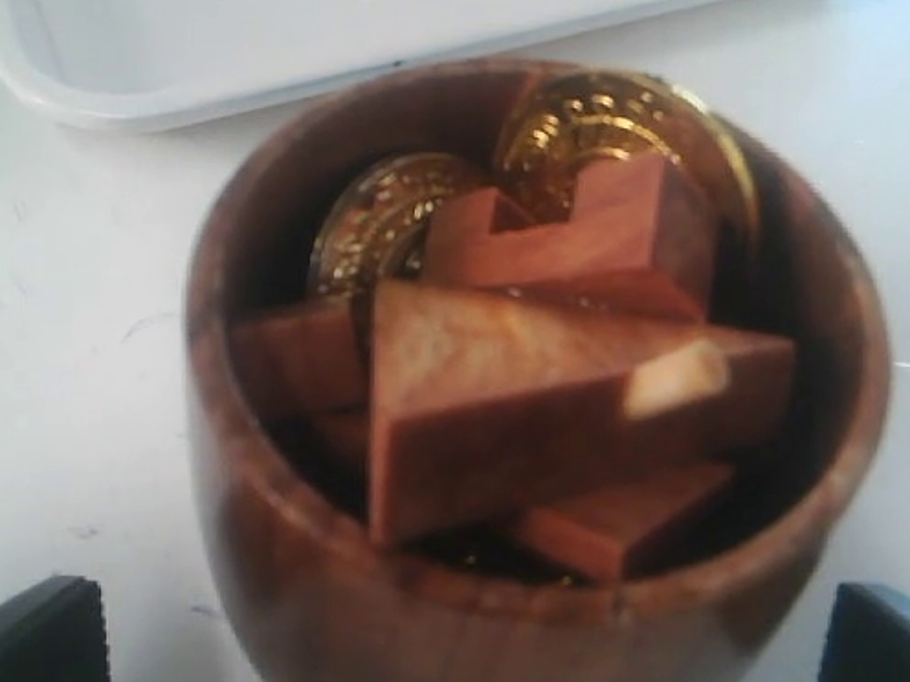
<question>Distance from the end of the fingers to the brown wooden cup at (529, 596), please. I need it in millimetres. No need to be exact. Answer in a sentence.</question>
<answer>The distance from the fingertips to the brown wooden cup at (529, 596) is 54 mm.</answer>
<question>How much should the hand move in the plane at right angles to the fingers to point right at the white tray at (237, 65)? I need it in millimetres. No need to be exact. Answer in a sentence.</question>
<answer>In the plane perpendicular to the gripper's axis, the tool must move to align with the white tray at (237, 65) by 52 mm to the left and 68 mm up.</answer>
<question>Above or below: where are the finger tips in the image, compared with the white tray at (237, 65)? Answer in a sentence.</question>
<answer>The finger tips appear below the white tray at (237, 65) in the image.</answer>
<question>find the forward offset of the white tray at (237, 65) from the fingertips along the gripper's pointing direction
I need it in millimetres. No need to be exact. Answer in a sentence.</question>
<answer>Measured along the approach axis, the fingertips are short of the white tray at (237, 65) by 123 mm.</answer>
